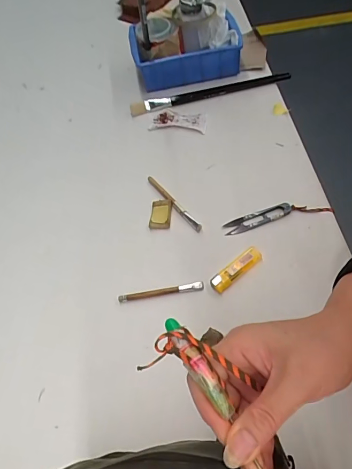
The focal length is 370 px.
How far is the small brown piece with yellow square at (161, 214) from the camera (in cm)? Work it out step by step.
Edge pixels: (160, 199), (160, 229)
Physical span across the line of sight ≈ 4.5 cm
Span in the image = 229 - 199 = 30 px
Depth = focal length × physical span / span in the image = 370 × 4.5 / 30 = 55.5 cm
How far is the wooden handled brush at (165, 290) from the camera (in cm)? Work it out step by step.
Edge pixels: (117, 299), (203, 285)
Physical span across the line of sight ≈ 11.6 cm
Span in the image = √((203 - 117)² + (299 - 285)²) = 87 px
Depth = focal length × physical span / span in the image = 370 × 11.6 / 87 = 49.3 cm
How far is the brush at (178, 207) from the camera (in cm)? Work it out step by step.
Edge pixels: (147, 177), (201, 230)
Physical span across the line of sight ≈ 11.5 cm
Span in the image = √((201 - 147)² + (230 - 177)²) = 76 px
Depth = focal length × physical span / span in the image = 370 × 11.5 / 76 = 56.0 cm
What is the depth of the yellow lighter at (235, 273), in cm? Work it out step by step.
Edge pixels: (213, 288), (258, 250)
Physical span across the line of sight ≈ 8.0 cm
Span in the image = √((258 - 213)² + (288 - 250)²) = 59 px
Depth = focal length × physical span / span in the image = 370 × 8.0 / 59 = 50.2 cm
